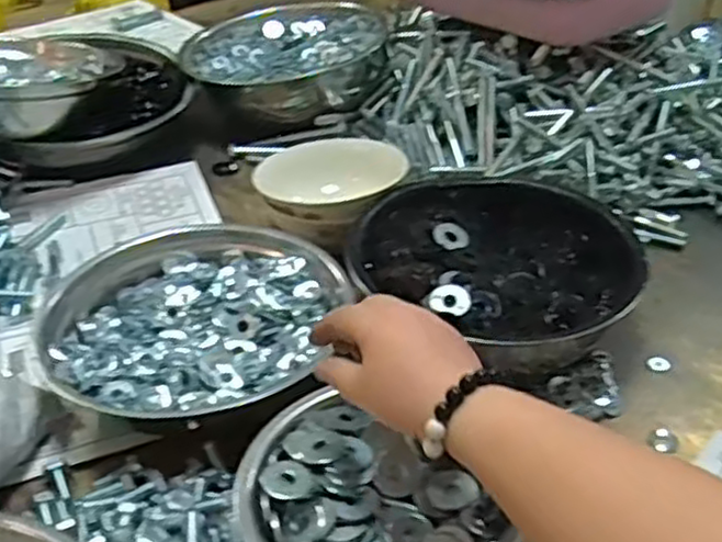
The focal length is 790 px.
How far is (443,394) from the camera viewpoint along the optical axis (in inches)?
15.12

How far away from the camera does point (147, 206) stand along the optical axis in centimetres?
84.2

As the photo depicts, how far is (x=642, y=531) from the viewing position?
28.7 cm

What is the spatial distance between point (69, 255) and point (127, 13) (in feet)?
2.123

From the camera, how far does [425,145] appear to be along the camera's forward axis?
0.900 meters

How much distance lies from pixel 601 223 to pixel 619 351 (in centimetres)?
11.5

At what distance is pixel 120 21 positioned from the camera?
126.4cm

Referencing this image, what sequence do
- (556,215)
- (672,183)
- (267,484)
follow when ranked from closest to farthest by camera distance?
(267,484), (556,215), (672,183)

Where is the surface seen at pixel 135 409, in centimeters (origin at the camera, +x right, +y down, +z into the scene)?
(-14.9, 9.4, 54.8)

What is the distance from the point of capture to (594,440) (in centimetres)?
32.5

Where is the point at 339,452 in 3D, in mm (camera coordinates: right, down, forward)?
(-13, 113, 488)

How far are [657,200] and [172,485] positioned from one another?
1.864ft

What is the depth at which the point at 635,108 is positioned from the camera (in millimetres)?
840

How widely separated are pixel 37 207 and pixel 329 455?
1.645 feet

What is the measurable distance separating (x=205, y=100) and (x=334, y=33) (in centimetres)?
18.8

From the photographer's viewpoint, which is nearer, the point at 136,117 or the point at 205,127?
the point at 136,117

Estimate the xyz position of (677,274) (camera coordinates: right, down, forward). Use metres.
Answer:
(0.310, 0.003, 0.746)

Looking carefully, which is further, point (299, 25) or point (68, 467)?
point (299, 25)

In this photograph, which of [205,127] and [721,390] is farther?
[205,127]

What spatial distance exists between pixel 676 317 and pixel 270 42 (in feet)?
2.140

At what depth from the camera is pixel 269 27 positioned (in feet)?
3.572

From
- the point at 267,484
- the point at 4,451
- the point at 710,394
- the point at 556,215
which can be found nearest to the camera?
the point at 267,484

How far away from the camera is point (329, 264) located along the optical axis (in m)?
0.642
